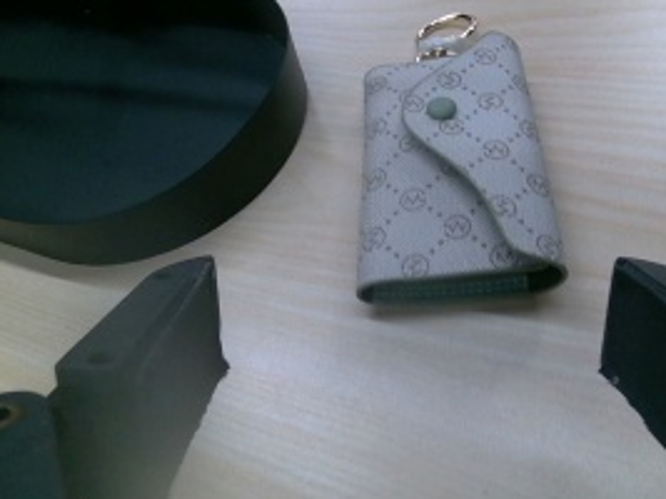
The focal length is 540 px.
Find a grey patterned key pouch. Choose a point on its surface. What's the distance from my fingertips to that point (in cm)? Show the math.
Where the fingertips would meet: pixel (406, 285), depth: about 11.2 cm
Grey patterned key pouch: pixel (462, 240), depth: about 16.8 cm
Ahead = object depth - fingertip depth = 16.8 - 11.2 = 5.6 cm
Right of the fingertips: about 2.2 cm
Down from the fingertips: about -1.1 cm
Total distance = sqrt(ahead^2 + right^2 + down^2) = sqrt(5.6^2 + 2.2^2 + (-1.1)^2) = 6.1 cm
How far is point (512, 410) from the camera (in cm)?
15.8
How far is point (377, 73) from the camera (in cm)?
21.9
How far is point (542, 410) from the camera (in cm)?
15.6
